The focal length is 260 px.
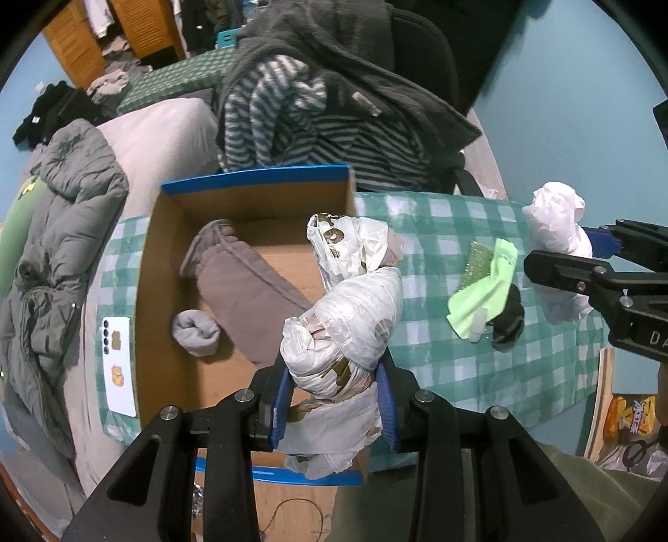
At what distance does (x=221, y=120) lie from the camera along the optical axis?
14.13 inches

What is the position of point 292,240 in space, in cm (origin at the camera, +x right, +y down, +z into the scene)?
(-5.3, -5.3, 33.3)

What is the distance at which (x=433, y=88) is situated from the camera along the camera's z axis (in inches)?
14.12

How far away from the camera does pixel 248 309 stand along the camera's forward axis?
26.6 cm

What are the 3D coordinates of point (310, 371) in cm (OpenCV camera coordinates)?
(-0.8, 3.2, 8.8)

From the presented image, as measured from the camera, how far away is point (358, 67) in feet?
1.058

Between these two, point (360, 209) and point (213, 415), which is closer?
point (213, 415)

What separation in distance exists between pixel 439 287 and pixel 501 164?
0.731 meters

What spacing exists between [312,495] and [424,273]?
1073 millimetres

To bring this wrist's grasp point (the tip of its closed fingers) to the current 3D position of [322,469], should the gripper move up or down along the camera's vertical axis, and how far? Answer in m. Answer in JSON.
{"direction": "down", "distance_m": 0.053}

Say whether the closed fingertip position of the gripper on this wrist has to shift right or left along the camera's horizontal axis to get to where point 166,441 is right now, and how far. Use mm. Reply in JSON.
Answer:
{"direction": "left", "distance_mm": 47}

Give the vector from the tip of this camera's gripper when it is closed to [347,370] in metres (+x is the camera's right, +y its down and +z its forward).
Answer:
(0.006, -0.001, -0.039)

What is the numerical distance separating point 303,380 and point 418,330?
0.832ft

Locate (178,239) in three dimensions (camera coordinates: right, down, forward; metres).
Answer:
(-0.199, -0.054, 0.284)

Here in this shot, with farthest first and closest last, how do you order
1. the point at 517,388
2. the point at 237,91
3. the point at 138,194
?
1. the point at 138,194
2. the point at 237,91
3. the point at 517,388

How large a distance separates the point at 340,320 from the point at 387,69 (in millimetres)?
499

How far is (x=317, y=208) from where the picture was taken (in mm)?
313

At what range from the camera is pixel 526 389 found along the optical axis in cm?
28.9

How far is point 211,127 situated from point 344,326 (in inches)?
47.35

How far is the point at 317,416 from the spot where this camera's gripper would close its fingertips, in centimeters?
4.7

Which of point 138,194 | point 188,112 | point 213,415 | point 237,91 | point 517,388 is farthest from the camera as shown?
point 188,112

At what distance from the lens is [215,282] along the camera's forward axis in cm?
26.3

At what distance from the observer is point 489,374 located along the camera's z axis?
297 millimetres

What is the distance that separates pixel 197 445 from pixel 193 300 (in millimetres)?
287

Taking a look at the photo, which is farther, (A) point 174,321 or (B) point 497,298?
(B) point 497,298

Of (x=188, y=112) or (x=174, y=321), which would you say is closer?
(x=174, y=321)

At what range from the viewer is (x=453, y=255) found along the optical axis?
337 millimetres
